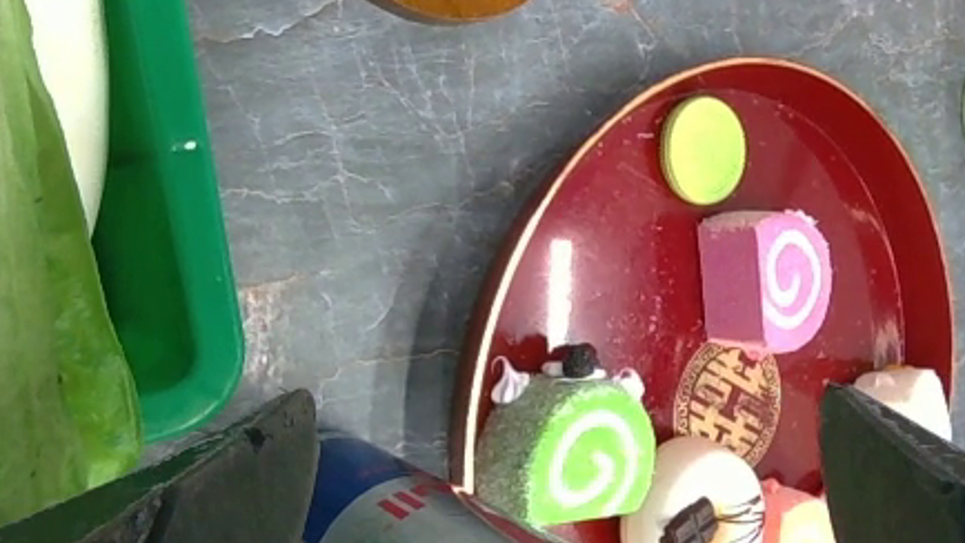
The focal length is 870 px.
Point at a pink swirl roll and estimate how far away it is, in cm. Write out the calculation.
Pixel: (768, 279)
Edges: (764, 213), (769, 353)
Apparent size = √((769 - 764)² + (353 - 213)²) = 140 px
Actual size ≈ 5.7 cm
Distance from the camera = focal length · actual size / apparent size = 870 · 5.7 / 140 = 35.4 cm
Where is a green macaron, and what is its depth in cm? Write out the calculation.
Pixel: (703, 150)
Edges: (703, 94), (703, 205)
Apparent size = 205 - 94 = 111 px
Actual size ≈ 4.5 cm
Distance from the camera = focal length · actual size / apparent size = 870 · 4.5 / 111 = 35.3 cm
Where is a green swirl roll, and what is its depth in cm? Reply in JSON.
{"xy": [568, 450], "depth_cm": 29.5}
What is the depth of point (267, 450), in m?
0.126
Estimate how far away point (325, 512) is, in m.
0.220
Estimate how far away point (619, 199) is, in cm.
34.4
